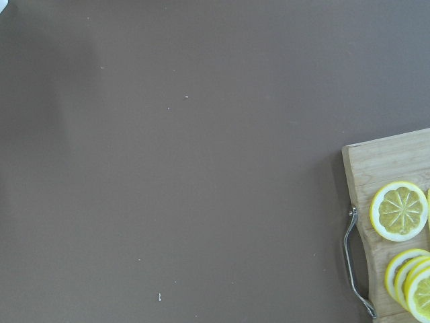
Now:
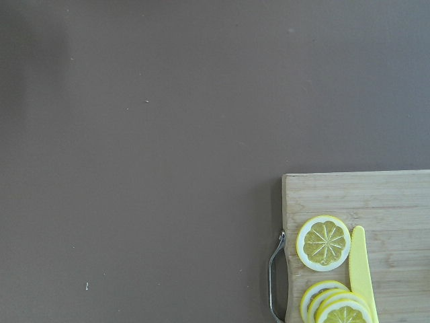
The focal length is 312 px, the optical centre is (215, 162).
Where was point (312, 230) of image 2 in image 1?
[385, 200]
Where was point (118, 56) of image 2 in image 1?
[148, 55]
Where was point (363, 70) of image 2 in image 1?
[408, 21]
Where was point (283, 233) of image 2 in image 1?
[354, 208]
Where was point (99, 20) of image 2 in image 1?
[122, 21]
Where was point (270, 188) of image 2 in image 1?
[330, 163]
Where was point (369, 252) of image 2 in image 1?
out of view
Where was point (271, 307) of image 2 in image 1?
[353, 287]
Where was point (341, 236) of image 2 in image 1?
[417, 200]
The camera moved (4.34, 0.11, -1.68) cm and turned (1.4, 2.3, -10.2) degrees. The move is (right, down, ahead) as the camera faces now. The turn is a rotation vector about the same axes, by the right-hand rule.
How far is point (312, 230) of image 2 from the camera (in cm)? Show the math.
In image 1: (385, 200)
Lens distortion: small
Corrected for the turn = (385, 200) rotated by (-1.4, -2.3, 10.2) degrees = (360, 235)
Shift in x = 360 - 312 = 48 px
Pixels from centre = 360 - 215 = 145 px
Depth = (focal length × move right - pixels from centre × move ahead) / shift = (312 × 4.34 - 145 × (-1.68)) / 48 = (1354.08 - (-243.6)) / 48 = 1597.68 / 48 = 33.3 cm
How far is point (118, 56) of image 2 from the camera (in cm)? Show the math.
In image 1: (148, 55)
Lens distortion: small
Corrected for the turn = (148, 55) rotated by (-1.4, -2.3, 10.2) degrees = (155, 51)
Shift in x = 155 - 118 = 37 px
Pixels from centre = 155 - 215 = -60 px
Depth = (focal length × move right - pixels from centre × move ahead) / shift = (312 × 4.34 - (-60) × (-1.68)) / 37 = (1354.08 - 100.8) / 37 = 1253.28 / 37 = 33.9 cm
